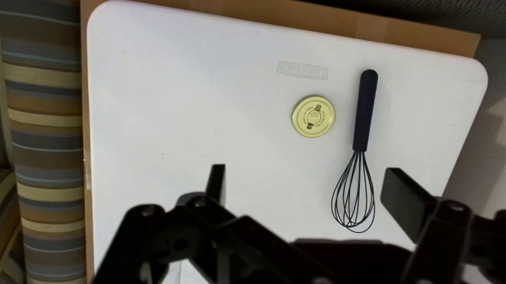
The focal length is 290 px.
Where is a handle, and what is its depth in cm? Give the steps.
Position in the image: (369, 75)
Edges: (358, 151), (370, 69)
Size in the image = sqrt((370 - 358)^2 + (151 - 69)^2) = 83 px
True size ≈ 12.4 cm
Distance = focal length * true size / size in the image = 290 * 12.4 / 83 = 43.3 cm
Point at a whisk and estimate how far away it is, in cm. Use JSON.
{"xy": [352, 203], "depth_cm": 51.1}
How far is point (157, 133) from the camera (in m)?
0.44
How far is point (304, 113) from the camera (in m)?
0.44
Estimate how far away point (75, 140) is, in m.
0.50
